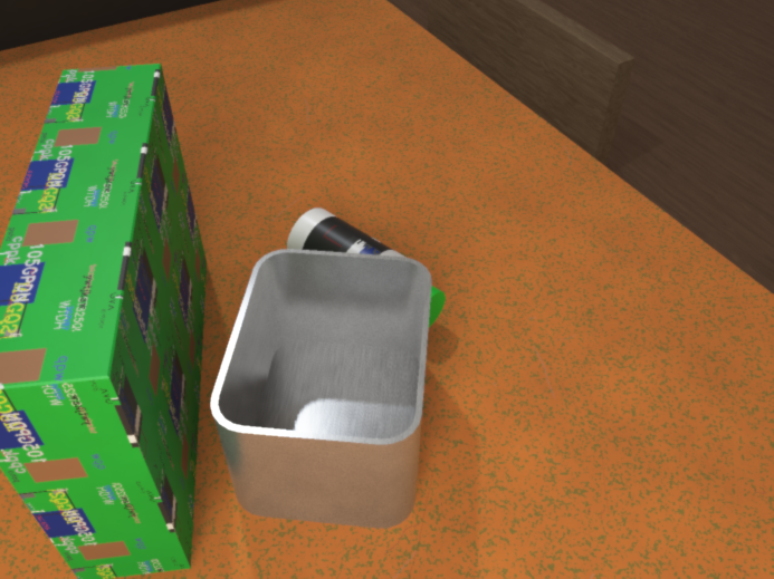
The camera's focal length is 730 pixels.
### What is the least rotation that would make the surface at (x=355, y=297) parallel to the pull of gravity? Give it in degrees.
0

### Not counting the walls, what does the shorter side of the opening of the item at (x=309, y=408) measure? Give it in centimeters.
10.0

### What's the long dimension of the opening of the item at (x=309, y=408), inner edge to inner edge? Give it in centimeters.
12.5

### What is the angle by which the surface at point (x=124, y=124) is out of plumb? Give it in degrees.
90

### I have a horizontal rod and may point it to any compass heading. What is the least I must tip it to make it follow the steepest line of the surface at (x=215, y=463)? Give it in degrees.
0

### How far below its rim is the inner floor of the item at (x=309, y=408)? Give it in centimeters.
8.3

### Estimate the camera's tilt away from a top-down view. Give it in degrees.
44

